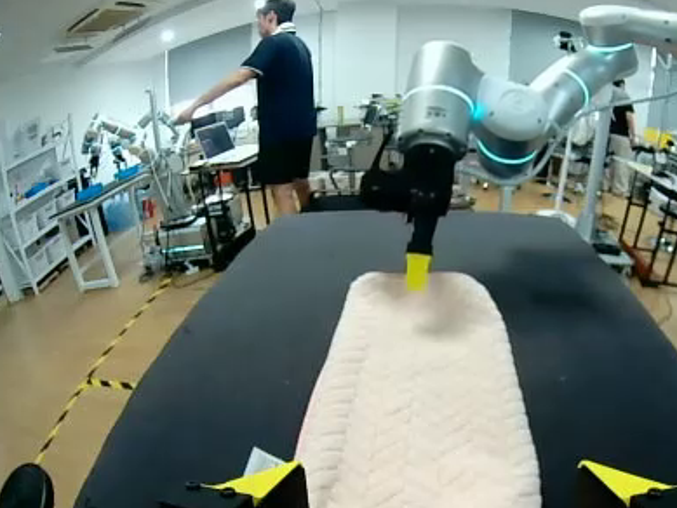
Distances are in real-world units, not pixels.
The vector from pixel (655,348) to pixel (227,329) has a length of 55.5 centimeters.
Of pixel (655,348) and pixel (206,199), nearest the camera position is pixel (655,348).
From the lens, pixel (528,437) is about 22.4 centimeters away.
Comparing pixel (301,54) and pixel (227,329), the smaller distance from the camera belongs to pixel (227,329).
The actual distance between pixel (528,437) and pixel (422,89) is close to 42.1 centimeters.
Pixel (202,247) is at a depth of 237.9 centimeters.
